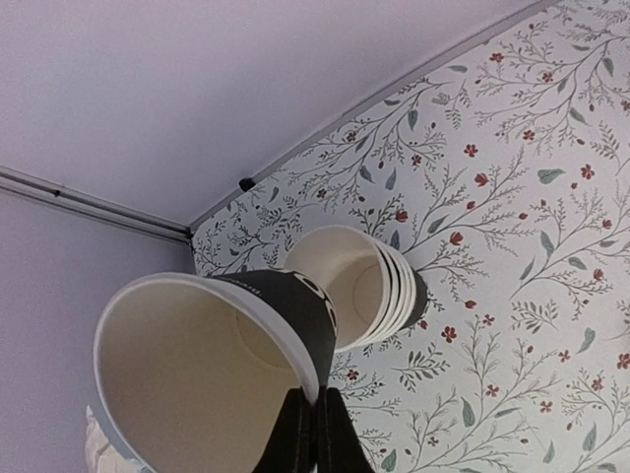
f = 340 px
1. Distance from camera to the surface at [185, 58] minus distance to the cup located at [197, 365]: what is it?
Roughly 0.203 m.
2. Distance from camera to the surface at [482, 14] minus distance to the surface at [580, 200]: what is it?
Roughly 0.088 m.
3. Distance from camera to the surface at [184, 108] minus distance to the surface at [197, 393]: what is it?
Roughly 0.279 m.
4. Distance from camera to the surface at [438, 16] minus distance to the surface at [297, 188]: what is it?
Roughly -0.139 m.
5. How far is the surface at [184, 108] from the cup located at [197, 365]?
Roughly 0.377 m.
